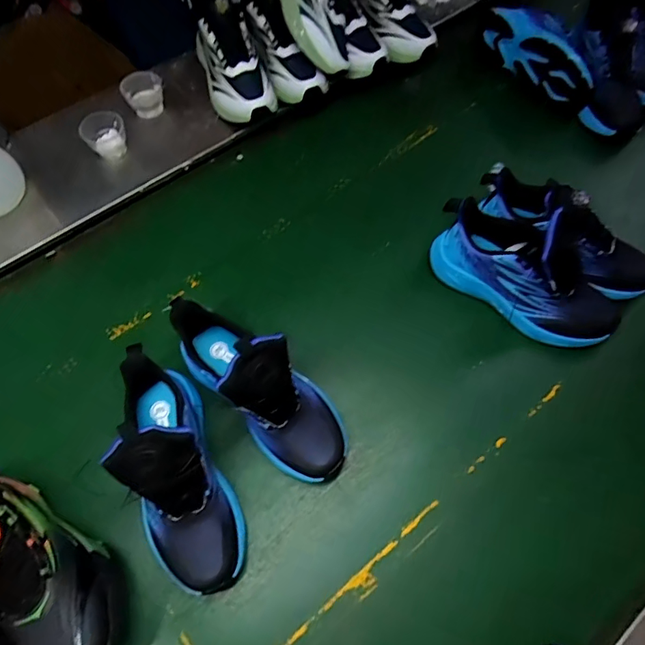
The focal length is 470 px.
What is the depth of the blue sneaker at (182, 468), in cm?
48.9
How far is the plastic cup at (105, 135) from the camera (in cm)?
73.8
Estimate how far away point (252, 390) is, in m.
0.48
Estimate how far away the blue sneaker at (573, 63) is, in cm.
81.8
